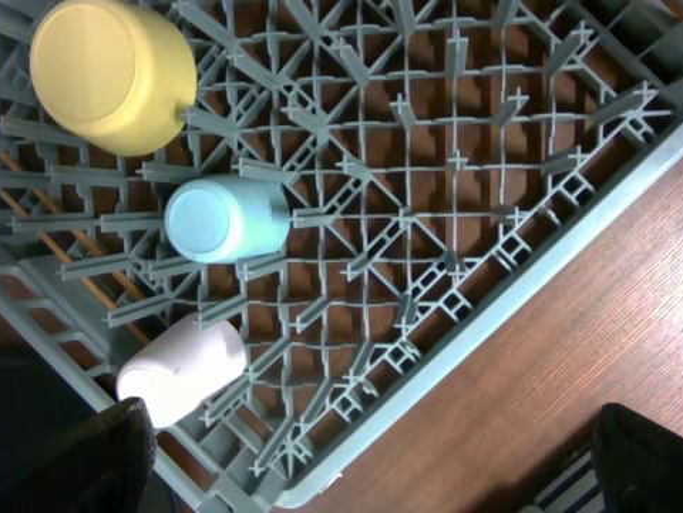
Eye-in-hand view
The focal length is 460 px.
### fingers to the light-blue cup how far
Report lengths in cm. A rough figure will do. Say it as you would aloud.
Twenty-four centimetres

